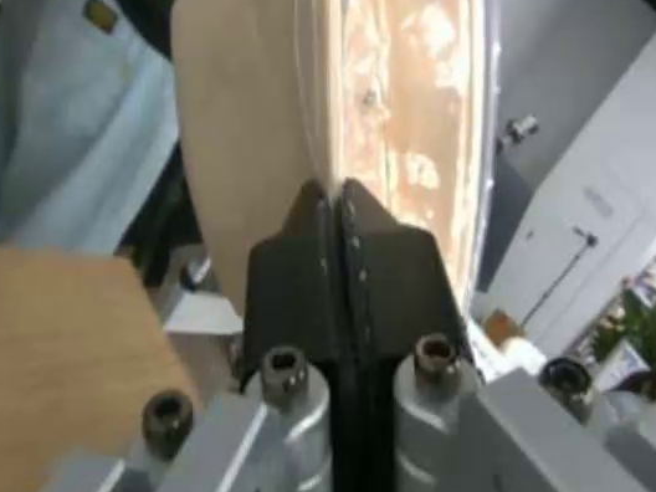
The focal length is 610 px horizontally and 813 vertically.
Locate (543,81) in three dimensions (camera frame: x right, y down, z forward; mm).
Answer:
(1710, -987, 4884)

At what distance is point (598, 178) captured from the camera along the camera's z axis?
4621 mm

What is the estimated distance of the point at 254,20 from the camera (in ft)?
0.562

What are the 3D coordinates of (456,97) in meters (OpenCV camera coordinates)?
(0.041, -0.036, 0.198)

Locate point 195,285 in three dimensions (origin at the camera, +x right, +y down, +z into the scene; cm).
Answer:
(-37.1, 8.2, 168.0)

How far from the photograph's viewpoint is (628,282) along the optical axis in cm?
456.8

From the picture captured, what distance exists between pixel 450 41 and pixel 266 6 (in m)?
0.062

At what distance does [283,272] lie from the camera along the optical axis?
12.9 centimetres

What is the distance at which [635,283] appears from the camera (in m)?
4.632

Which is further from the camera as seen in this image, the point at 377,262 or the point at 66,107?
the point at 66,107

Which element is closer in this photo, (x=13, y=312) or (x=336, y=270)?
(x=336, y=270)

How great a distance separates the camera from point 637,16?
4.716 metres

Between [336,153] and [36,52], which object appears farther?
[36,52]

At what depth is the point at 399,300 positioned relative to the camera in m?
0.123

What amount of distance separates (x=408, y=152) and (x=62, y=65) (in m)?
0.801

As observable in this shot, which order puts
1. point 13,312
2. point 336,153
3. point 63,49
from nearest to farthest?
1. point 336,153
2. point 13,312
3. point 63,49

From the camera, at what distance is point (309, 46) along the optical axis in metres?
0.150

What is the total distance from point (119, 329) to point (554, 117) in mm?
4702

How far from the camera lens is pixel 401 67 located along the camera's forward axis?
0.628 feet

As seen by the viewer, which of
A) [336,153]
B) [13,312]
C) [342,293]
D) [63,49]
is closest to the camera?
[342,293]

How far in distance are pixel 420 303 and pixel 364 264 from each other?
0.014m

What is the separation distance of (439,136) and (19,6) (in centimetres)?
90.0

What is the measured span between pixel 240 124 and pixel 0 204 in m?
0.922
